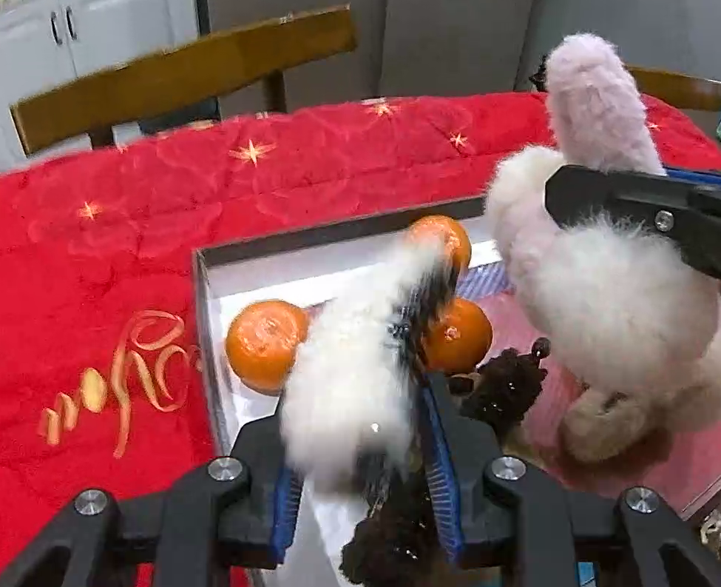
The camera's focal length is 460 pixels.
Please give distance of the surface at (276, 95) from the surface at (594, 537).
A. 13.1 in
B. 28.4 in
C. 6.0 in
B. 28.4 in
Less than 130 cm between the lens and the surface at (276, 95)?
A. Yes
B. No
A. Yes
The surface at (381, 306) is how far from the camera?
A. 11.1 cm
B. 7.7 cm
A. 11.1 cm
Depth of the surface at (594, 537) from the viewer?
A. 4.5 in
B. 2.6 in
B. 2.6 in
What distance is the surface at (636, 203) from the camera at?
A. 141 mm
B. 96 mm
B. 96 mm
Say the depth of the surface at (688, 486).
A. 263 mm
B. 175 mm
B. 175 mm
